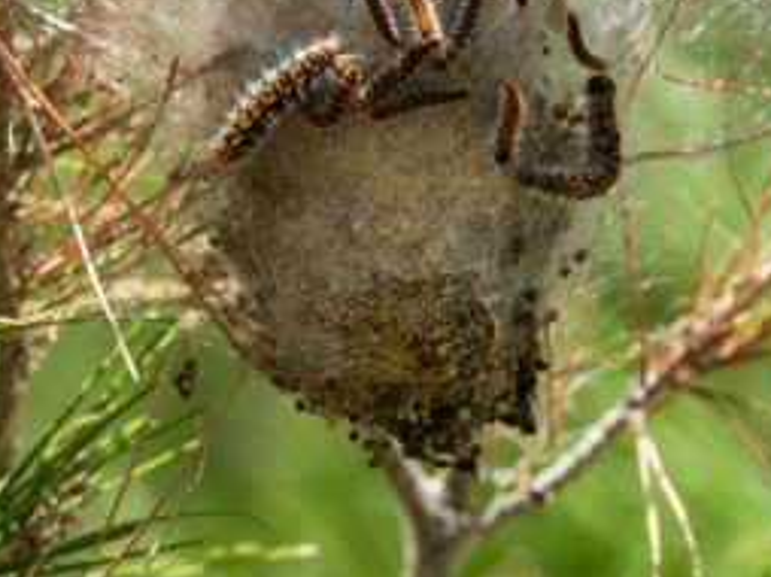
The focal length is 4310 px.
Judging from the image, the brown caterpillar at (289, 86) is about 1.2 in long.
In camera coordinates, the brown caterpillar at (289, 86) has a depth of 29.6 in.
